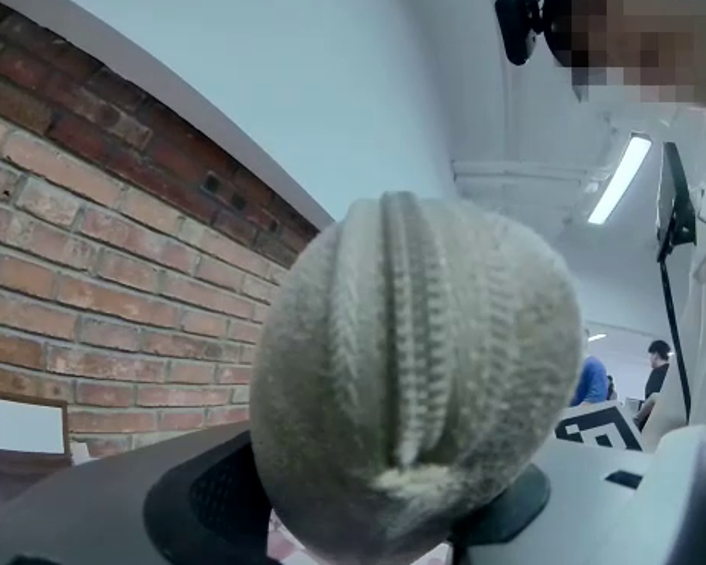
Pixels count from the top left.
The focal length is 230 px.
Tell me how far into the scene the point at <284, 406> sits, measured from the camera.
Around 5.8 cm.
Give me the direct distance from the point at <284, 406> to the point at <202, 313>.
Around 50.1 cm.
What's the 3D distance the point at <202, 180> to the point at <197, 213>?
Around 6.9 cm.
